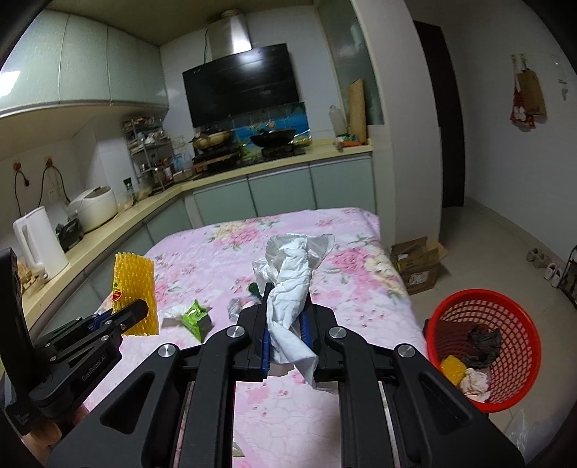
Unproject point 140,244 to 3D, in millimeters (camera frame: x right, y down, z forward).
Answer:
(-645, 36, 828)

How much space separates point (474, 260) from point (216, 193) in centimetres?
179.9

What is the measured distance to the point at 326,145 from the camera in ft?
5.058

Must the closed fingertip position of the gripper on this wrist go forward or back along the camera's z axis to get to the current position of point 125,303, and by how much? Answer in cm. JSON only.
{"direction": "forward", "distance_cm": 2.4}

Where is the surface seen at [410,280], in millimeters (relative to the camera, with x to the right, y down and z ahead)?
(668, 239, 1056)

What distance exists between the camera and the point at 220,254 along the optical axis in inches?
20.17

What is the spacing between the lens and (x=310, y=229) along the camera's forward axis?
536mm

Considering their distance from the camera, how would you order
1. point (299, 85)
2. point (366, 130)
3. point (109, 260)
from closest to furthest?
point (109, 260) < point (366, 130) < point (299, 85)

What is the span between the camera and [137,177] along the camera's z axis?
1.312 m

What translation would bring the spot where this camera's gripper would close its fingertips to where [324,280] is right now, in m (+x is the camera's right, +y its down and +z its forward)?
(0.059, 0.035, 0.224)

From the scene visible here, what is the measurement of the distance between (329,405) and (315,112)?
1.807 meters

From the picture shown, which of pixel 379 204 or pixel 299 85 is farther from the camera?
pixel 299 85

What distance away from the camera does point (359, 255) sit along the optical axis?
394 millimetres

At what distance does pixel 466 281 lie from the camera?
1.015 m

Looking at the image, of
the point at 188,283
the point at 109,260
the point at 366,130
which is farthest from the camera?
the point at 366,130

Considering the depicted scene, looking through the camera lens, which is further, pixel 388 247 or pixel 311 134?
pixel 311 134

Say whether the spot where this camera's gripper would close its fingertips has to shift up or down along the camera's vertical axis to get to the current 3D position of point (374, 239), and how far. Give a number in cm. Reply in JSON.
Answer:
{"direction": "up", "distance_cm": 3.1}

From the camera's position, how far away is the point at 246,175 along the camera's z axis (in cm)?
125.2

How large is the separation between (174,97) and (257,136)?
960 millimetres

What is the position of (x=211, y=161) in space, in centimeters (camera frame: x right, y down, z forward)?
(-47.7, -47.3, 128.6)

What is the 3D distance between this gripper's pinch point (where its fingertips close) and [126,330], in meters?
0.140

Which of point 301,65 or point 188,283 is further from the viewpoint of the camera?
point 301,65

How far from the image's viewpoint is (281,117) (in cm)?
157.5

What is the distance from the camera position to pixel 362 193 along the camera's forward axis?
128.4 centimetres

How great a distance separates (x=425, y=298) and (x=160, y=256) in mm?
1260

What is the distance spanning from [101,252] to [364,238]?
0.827 m

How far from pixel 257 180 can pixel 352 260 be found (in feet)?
3.231
